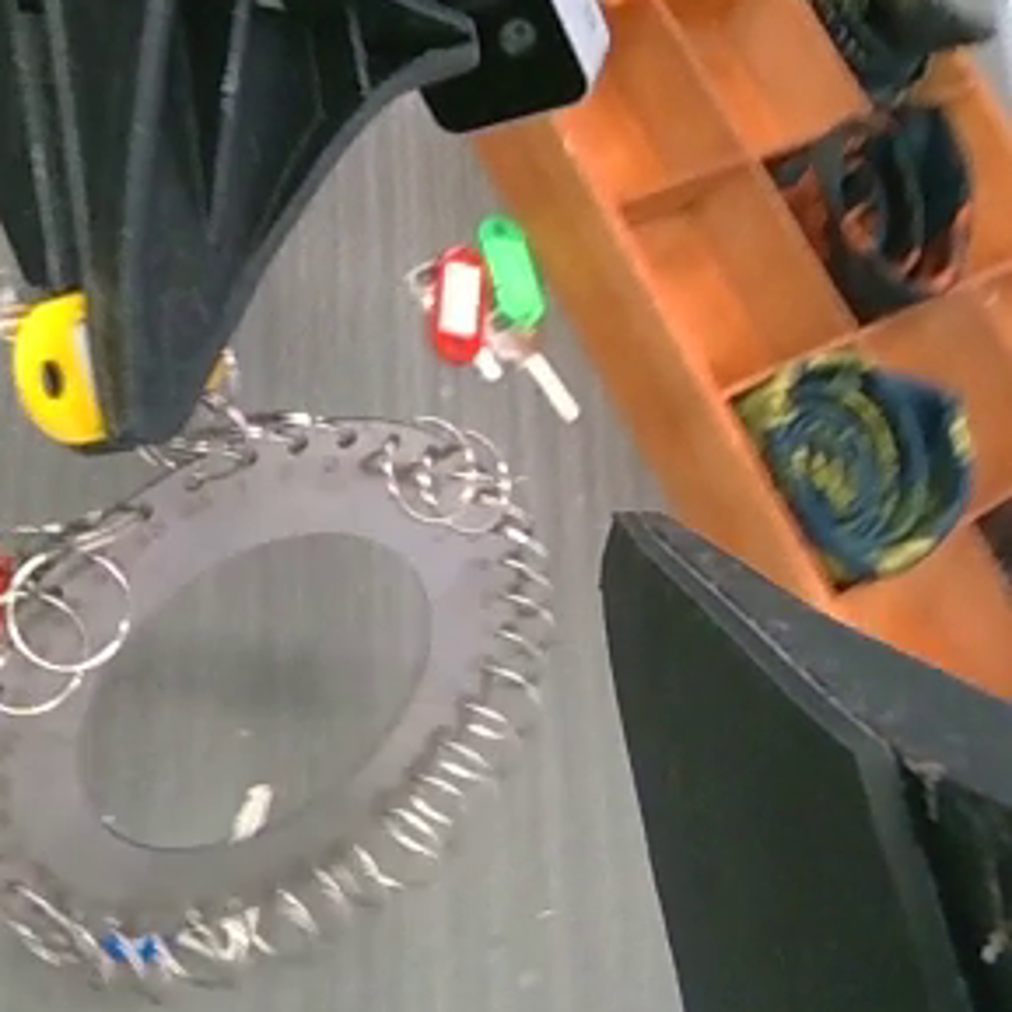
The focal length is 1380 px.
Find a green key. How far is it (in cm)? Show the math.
Position in the image: (516, 288)
Edges: (496, 215), (527, 326)
Span in pixels = sqrt((527 - 496)^2 + (326 - 215)^2) = 115 px
Real span ≈ 4.9 cm
Distance from the camera = focal length * real span / span in pixels = 1380 * 4.9 / 115 = 58.8 cm
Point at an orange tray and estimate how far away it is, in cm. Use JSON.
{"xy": [625, 218], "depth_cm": 56.2}
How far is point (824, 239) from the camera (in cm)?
55.5
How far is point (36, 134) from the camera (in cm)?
21.7
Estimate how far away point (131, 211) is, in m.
0.206
